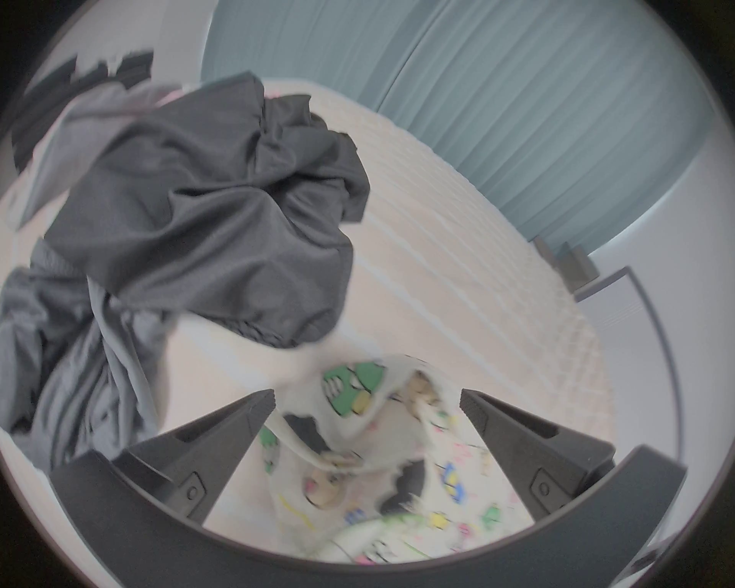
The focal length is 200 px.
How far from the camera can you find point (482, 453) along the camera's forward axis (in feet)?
0.549

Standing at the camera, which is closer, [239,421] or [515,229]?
[239,421]

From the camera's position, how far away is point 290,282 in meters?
0.095

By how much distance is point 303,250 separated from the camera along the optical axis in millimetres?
107

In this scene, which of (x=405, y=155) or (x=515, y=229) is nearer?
(x=405, y=155)

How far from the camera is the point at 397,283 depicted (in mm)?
223

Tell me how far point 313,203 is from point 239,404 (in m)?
0.150

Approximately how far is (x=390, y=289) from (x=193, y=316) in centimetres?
18.1

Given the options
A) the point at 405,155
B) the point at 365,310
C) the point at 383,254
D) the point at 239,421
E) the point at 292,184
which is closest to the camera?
the point at 239,421

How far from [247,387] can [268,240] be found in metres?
0.097

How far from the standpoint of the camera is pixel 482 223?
49.8 cm

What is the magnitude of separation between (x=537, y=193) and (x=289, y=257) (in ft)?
4.821

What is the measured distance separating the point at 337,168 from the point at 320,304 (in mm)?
151

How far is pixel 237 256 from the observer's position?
84 millimetres

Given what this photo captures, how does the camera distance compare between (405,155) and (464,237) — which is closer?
(464,237)

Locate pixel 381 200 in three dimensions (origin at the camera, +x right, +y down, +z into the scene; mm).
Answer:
(24, -147, 294)

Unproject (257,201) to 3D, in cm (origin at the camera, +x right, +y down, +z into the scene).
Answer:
(-6.2, -5.3, 9.7)

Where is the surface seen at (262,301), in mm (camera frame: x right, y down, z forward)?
(-53, 4, 94)

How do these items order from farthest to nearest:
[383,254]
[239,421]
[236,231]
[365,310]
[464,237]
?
[464,237] > [383,254] > [365,310] > [236,231] > [239,421]

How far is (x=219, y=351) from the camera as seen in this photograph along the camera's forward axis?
114mm

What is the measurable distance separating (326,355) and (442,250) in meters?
0.248

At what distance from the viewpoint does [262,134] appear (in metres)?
0.117

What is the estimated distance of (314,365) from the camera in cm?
14.2
